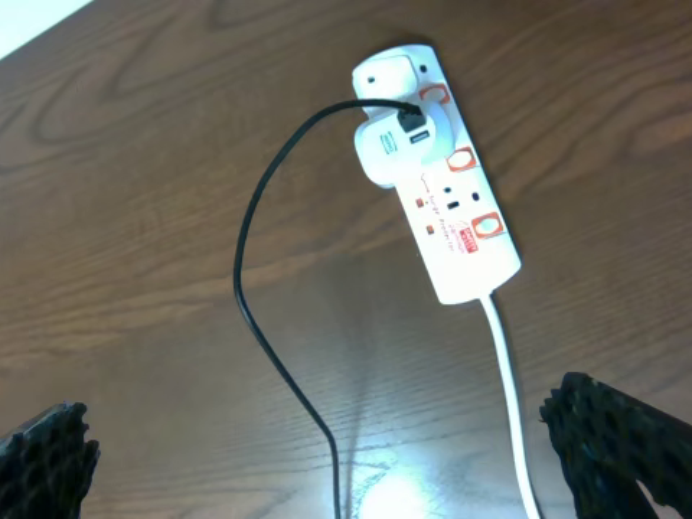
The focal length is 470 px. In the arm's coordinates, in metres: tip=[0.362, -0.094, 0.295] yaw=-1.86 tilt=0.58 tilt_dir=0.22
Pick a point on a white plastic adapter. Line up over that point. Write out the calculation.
White plastic adapter: at (428, 166)
Going straight down, the gripper lands at: (416, 325)
Error right in the image ≈ 0.014 m
Error up in the image ≈ 0.118 m
Image right, in the arm's axes = (cos(yaw), sin(yaw)) = (cos(-1.86), sin(-1.86)) = (-0.285, -0.958)
Image up, in the arm's axes = (-sin(yaw), cos(yaw)) = (0.958, -0.285)
Move = error right × image right + error up × image up = 0.014 × (-0.285, -0.958) + 0.118 × (0.958, -0.285) = (0.109, -0.047) m
New position = tip + move = (0.362, -0.094) + (0.109, -0.047) = (0.471, -0.141) m
Distance to move = √(0.109² + (-0.047)²) = 0.119 m
Lined up before moving (within 0.02 m)? 0.119 ≥ 0.02, so no
